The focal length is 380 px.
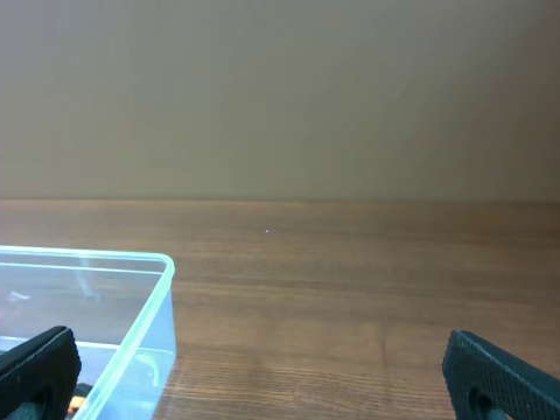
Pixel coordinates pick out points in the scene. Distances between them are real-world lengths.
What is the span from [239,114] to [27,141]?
0.383 m

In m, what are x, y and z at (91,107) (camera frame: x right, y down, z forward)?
(-0.309, -0.167, 0.603)

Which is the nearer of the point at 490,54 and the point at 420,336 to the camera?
the point at 420,336

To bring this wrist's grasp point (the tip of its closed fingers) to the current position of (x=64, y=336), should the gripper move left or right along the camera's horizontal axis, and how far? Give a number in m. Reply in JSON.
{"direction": "left", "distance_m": 0.046}

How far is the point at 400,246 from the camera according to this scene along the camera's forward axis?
0.501 m

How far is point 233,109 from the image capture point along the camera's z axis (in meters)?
0.589

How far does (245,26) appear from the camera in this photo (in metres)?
0.534

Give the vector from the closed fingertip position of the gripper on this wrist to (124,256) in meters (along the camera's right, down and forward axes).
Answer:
(-0.124, 0.004, 0.211)

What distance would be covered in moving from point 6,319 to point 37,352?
35.6cm

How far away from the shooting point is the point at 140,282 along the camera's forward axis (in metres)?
0.313

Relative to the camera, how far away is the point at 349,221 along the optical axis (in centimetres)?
56.9

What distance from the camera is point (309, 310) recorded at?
390 millimetres

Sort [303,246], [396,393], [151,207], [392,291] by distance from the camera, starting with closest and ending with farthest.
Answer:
1. [396,393]
2. [392,291]
3. [303,246]
4. [151,207]

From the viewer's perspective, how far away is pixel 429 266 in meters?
0.461

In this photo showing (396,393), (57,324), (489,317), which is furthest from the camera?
(489,317)

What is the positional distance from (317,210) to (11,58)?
0.544 meters

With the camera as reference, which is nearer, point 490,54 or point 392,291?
point 392,291

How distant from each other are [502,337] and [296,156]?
0.376 m

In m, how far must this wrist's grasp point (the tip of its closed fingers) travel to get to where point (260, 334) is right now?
0.280

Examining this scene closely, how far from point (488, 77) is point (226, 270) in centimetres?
45.3

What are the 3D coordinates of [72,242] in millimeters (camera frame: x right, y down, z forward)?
(-296, 46, 526)

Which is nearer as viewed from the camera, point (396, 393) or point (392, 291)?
point (396, 393)

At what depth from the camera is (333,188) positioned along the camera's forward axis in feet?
2.088

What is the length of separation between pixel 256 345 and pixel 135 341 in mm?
149

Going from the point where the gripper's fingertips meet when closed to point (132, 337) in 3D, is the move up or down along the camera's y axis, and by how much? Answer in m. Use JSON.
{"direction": "down", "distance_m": 0.041}

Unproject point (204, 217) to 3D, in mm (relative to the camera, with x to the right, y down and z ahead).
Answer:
(-118, 12, 589)

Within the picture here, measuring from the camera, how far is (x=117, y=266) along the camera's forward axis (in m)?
0.310
